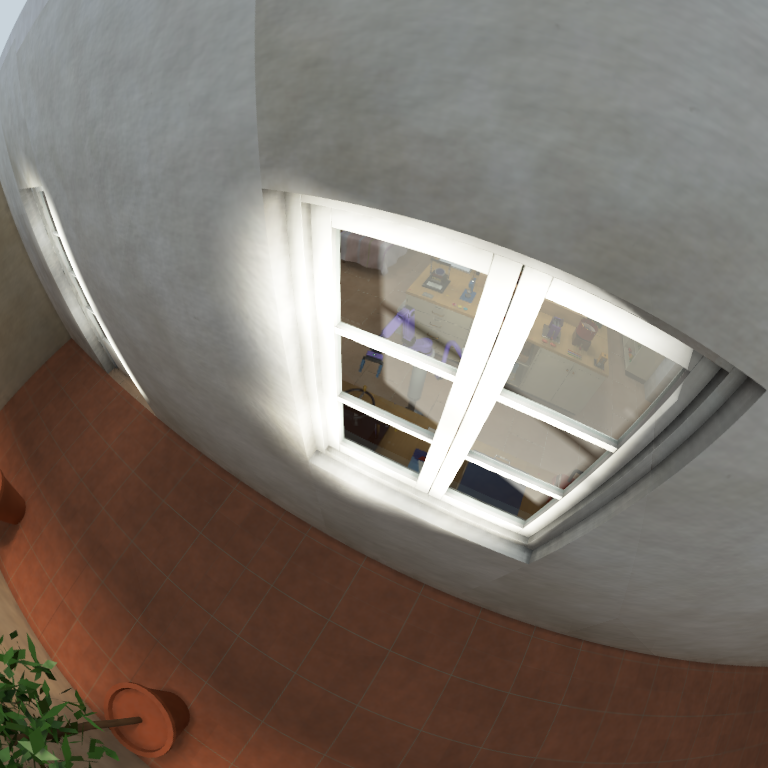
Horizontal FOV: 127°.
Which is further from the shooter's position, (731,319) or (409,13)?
(731,319)

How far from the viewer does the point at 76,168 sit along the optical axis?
2.855ft

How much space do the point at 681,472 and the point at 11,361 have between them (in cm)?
629.9

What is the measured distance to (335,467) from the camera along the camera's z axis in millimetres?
1532

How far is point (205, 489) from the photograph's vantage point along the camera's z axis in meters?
2.651

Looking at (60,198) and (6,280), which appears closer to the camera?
(60,198)

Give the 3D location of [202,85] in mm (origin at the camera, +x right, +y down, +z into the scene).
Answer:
(-393, -646, 475)

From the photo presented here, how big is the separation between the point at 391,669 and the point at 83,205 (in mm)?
3332

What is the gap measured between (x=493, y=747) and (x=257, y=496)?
282.0 centimetres

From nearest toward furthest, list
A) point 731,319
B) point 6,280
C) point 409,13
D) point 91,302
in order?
point 409,13 < point 731,319 < point 91,302 < point 6,280

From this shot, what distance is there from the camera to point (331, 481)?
5.197ft

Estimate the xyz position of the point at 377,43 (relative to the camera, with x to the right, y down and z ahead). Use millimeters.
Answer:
(-10, -508, 337)

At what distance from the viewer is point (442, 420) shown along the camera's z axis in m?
1.042

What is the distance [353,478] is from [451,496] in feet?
1.445

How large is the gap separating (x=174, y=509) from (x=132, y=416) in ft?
4.171

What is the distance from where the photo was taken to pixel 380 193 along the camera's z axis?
0.533 m

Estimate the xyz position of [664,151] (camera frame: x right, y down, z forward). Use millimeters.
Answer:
(369, -306, 273)

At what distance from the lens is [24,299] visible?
8.968ft

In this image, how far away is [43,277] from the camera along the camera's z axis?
259.8 centimetres

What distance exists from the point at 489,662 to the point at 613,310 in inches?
102.91

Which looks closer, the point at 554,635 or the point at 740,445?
the point at 740,445

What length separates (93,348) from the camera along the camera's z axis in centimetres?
303.2

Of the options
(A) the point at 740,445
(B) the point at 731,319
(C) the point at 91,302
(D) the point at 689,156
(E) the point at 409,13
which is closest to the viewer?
(D) the point at 689,156
